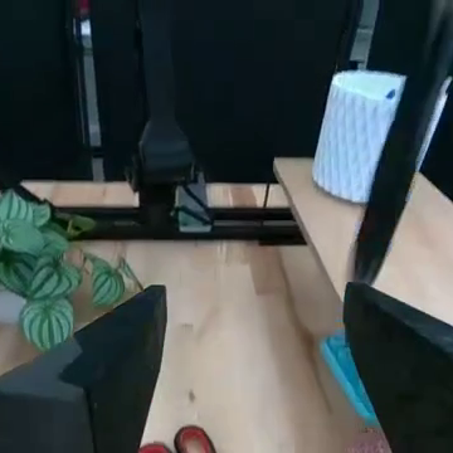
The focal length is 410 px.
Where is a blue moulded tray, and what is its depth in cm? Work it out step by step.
Position in the image: (335, 350)
Endpoints: (330, 336), (362, 418)
Apparent size = sqrt((362 - 330)^2 + (418 - 336)^2) = 88 px
Physical size: about 9.1 cm
Depth = focal length * physical size / apparent size = 410 * 9.1 / 88 = 42.4 cm
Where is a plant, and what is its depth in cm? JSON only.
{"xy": [3, 240], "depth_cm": 40.0}
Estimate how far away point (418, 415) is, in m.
0.074
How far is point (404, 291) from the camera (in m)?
0.349
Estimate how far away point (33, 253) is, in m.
0.412
